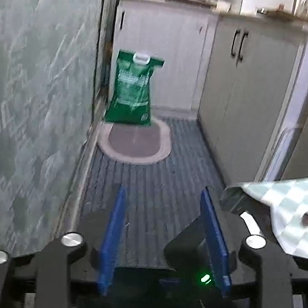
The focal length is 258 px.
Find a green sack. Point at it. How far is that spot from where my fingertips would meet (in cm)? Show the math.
Where the fingertips would meet: at (162, 194), depth ≈ 13.1 cm
Green sack: at (133, 87), depth ≈ 145.3 cm
Ahead = object depth − fingertip depth = 145.3 − 13.1 = 132.2 cm
Right of the fingertips ≈ -16.8 cm
Down from the fingertips ≈ -25.7 cm
Distance = √(ahead² + right² + down²) = √(132.2² + (-16.8)² + (-25.7)²) = 135.7 cm
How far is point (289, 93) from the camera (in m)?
0.703
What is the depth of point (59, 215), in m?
0.647
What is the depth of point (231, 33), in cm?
118.7
